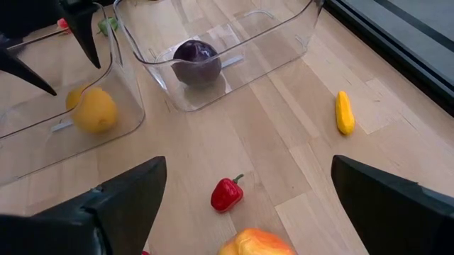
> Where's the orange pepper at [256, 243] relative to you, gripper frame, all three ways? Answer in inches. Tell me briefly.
Move the gripper 0.5 inches to the right, 3.7 inches down and 1.7 inches forward.
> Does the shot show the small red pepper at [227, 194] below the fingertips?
Yes.
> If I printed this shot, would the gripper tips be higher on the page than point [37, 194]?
Yes.
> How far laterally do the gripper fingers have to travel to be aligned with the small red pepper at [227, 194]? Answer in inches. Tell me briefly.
Should be 0.4 inches to the left.
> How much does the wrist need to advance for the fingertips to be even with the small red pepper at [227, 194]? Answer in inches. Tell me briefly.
4.2 inches forward.
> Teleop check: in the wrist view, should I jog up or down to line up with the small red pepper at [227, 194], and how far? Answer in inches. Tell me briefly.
Approximately 3.8 inches down.
